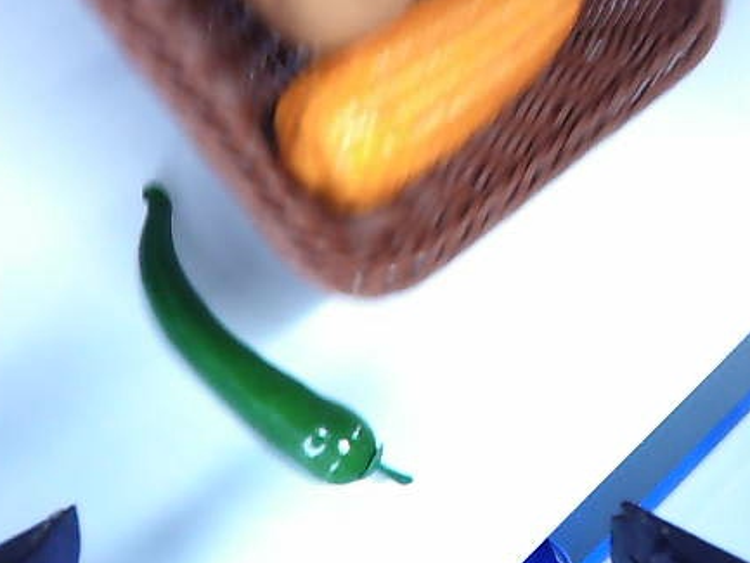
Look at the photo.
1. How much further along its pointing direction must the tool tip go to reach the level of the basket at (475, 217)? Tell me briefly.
15.1 centimeters more.
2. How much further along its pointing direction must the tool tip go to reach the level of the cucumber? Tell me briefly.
17.5 centimeters more.
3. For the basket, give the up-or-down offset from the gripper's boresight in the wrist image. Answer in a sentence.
Nudge it 2.8 centimeters up.
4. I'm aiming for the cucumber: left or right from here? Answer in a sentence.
The answer is left.
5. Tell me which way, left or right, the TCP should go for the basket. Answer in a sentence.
I'd say right.
